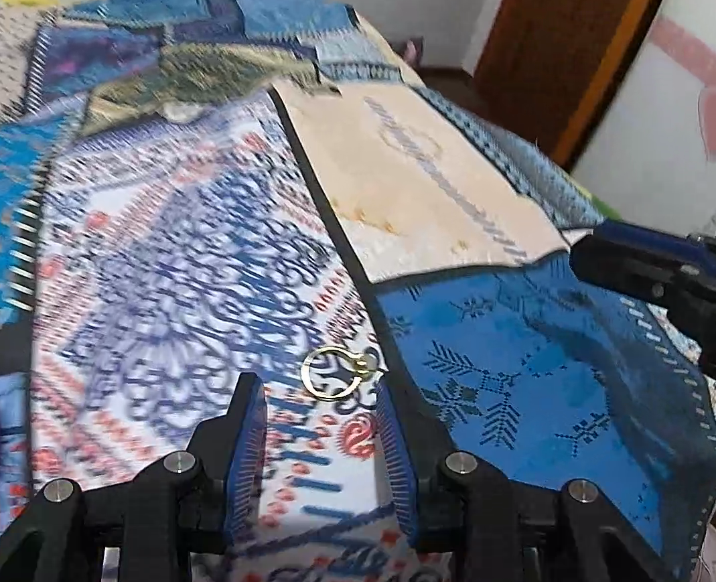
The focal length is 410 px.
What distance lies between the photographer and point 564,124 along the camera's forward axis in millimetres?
1511

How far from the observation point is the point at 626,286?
0.124 m

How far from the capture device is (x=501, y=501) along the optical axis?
0.068 metres

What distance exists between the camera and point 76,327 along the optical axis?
164 mm

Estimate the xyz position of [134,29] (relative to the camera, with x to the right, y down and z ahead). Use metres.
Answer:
(-0.333, -0.402, 0.468)

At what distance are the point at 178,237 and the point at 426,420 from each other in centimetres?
12.8

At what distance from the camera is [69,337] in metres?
0.160

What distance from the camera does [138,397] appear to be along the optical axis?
0.390 ft

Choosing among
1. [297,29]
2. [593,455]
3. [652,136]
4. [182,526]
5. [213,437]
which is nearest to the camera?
[182,526]

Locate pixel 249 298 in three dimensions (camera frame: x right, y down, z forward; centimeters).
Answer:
(-4.1, 0.3, 15.2)

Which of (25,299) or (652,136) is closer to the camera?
(25,299)

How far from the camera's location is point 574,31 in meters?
1.327

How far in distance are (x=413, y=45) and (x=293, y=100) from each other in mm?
1474

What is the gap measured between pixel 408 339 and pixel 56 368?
157 millimetres

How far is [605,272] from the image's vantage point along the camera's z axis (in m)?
0.131

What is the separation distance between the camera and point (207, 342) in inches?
5.42

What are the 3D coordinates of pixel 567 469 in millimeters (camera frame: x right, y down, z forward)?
(69, 58, 113)

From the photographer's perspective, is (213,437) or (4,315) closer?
(213,437)

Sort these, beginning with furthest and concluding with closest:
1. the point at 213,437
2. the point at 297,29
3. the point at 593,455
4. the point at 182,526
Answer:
1. the point at 297,29
2. the point at 593,455
3. the point at 213,437
4. the point at 182,526

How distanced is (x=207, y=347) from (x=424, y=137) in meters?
0.254

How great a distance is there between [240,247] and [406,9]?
1878 mm

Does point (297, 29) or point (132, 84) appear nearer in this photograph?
point (132, 84)

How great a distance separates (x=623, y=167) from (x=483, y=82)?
122.6 cm
